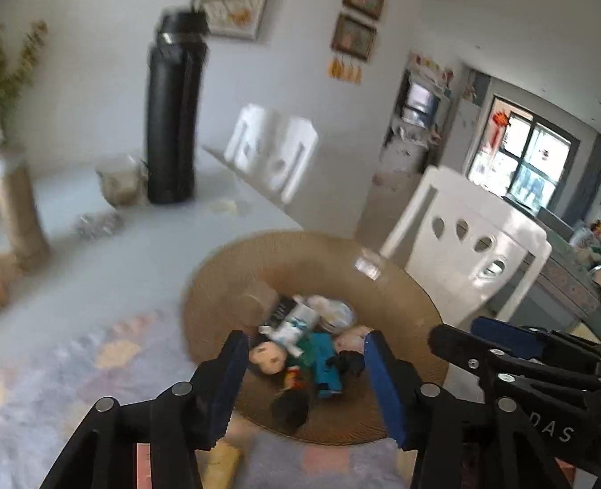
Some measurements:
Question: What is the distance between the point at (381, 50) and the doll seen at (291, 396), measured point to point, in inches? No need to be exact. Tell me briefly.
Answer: Estimated: 60in.

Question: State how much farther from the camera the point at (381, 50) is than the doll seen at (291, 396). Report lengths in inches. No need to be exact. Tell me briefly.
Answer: By about 36in.

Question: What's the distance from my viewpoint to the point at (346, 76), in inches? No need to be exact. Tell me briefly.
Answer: 44in, roughly.

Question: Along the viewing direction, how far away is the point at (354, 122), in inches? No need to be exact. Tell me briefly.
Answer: Close to 52in.

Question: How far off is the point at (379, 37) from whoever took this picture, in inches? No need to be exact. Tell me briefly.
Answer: Somewhere near 41in.

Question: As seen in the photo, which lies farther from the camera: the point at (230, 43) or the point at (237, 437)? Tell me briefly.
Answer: The point at (230, 43).

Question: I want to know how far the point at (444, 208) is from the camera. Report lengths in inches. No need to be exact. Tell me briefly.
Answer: Approximately 23in.

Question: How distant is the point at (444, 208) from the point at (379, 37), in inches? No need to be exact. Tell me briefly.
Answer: Estimated: 42in.

